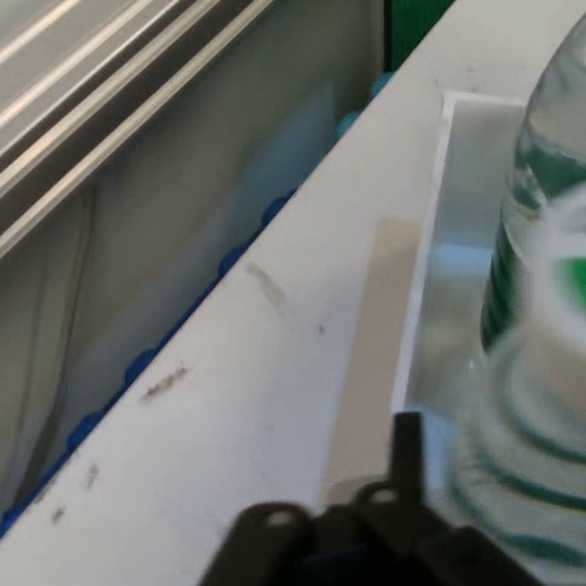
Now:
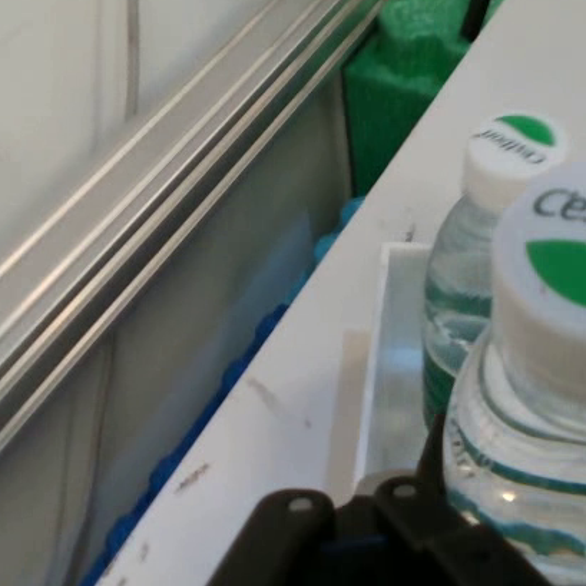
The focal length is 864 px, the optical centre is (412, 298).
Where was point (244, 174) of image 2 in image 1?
[264, 15]
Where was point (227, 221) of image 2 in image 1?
[239, 80]
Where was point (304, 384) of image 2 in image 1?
[320, 278]
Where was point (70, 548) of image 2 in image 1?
[34, 437]
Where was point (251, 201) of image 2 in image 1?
[270, 59]
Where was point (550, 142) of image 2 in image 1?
out of view
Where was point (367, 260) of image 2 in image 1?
[413, 127]
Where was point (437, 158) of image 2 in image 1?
[512, 8]
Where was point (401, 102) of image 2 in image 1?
out of view
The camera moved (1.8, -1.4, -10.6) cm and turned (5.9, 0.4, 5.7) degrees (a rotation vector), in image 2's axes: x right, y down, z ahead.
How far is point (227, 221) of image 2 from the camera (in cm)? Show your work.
In image 1: (239, 80)
Lens distortion: small
Without the rotation = (239, 80) rotated by (-5.9, -0.4, -5.7) degrees = (220, 190)
Shift in y = 190 - 221 = -31 px
Pixels from centre = 190 - 298 = -108 px
Depth = (focal length × move down - pixels from centre × move ahead) / shift = (864 × (-1.4) - (-108) × (-10.6)) / (-31) = (-1209.6 - 1144.8) / (-31) = -2354.4 / (-31) = 75.9 cm
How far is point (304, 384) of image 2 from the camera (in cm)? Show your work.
In image 1: (320, 278)
Lens distortion: small
Without the rotation = (320, 278) rotated by (-5.9, -0.4, -5.7) degrees = (316, 377)
Shift in x = 316 - 304 = 12 px
Pixels from centre = 316 - 412 = -96 px
Depth = (focal length × move right - pixels from centre × move ahead) / shift = (864 × 1.8 - (-96) × (-10.6)) / 12 = (1555.2 - 1017.6) / 12 = 537.6 / 12 = 44.8 cm
